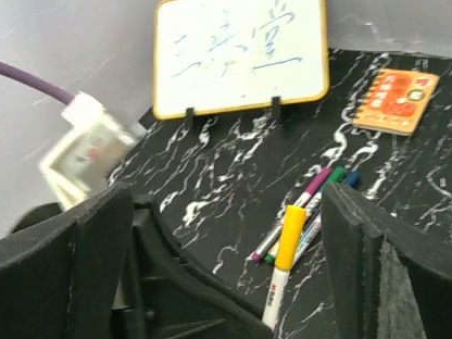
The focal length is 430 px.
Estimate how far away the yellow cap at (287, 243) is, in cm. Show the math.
Actual size ≈ 4.1 cm
Edge pixels: (280, 269), (298, 208)
Size in pixels = √((298 - 280)² + (269 - 208)²) = 64 px
Depth = focal length · actual size / size in pixels = 430 · 4.1 / 64 = 27.5 cm
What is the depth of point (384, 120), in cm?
53.5
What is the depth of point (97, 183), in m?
0.226
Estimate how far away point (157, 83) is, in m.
0.719
